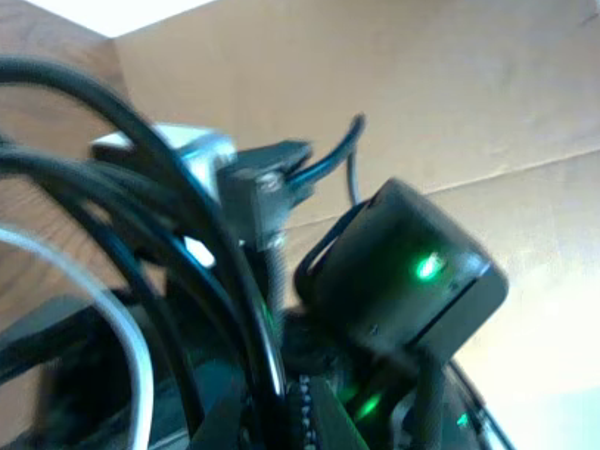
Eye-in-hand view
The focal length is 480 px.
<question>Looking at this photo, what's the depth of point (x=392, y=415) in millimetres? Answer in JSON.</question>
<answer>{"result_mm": 222}</answer>
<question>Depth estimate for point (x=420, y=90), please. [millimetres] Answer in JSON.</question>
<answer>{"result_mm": 830}</answer>
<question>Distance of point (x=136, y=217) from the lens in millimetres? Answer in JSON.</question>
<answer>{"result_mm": 94}</answer>
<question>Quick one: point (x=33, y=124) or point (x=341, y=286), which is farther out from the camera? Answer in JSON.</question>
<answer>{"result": "point (x=33, y=124)"}</answer>
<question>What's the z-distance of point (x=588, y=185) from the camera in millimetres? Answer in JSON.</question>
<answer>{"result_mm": 833}</answer>
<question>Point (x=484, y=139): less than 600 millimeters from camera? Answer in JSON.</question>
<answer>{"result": false}</answer>
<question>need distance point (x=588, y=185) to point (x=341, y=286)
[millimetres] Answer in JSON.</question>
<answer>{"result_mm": 792}</answer>
